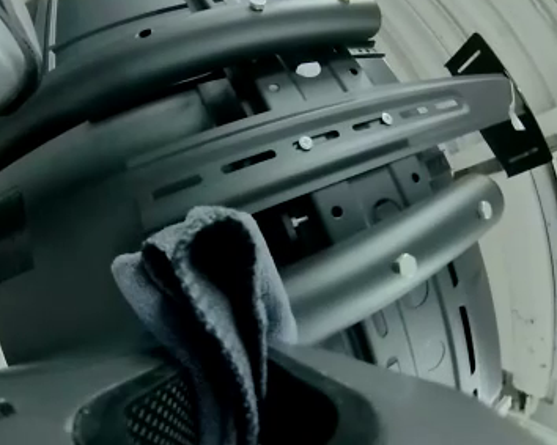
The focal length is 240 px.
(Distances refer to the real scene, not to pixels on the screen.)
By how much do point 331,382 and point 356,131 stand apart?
18.9 cm

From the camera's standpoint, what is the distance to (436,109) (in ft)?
0.745

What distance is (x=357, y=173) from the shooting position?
0.194 meters

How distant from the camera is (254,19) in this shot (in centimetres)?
15.1

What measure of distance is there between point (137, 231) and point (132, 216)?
0.016 meters

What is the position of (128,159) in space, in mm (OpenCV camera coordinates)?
(-145, -64, 200)

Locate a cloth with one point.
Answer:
[200, 301]

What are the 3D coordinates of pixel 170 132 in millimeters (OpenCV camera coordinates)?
(-107, -93, 218)

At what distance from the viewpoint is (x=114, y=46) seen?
0.392ft

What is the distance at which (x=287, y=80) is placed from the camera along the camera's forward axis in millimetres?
198

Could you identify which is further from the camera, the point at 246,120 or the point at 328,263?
the point at 246,120

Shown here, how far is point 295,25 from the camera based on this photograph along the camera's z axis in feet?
0.544

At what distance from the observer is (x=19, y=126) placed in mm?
103

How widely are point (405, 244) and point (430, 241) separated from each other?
20 millimetres

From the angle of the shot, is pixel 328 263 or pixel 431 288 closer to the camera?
pixel 328 263

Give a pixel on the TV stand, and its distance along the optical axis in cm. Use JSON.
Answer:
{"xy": [241, 32], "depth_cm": 15.1}

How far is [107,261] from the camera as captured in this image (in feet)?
0.581

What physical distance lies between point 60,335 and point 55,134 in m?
0.182

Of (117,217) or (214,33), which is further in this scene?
(117,217)
